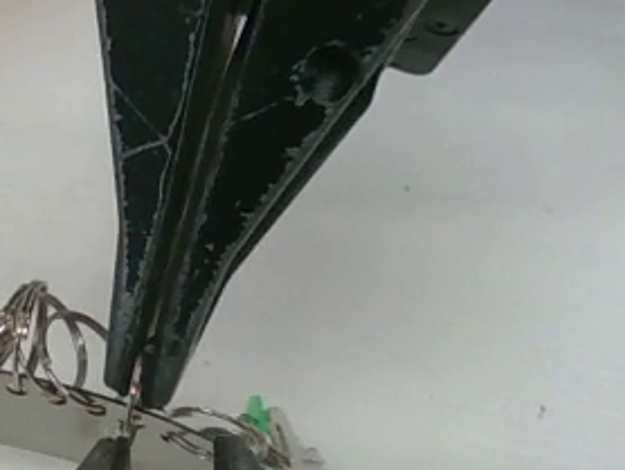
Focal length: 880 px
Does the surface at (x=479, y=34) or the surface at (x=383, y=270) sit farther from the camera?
the surface at (x=479, y=34)
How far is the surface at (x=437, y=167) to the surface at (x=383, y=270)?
0.054 metres
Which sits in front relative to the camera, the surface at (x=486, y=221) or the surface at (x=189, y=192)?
the surface at (x=189, y=192)
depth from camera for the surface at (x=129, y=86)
0.125 metres
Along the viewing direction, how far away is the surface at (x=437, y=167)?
0.368 metres
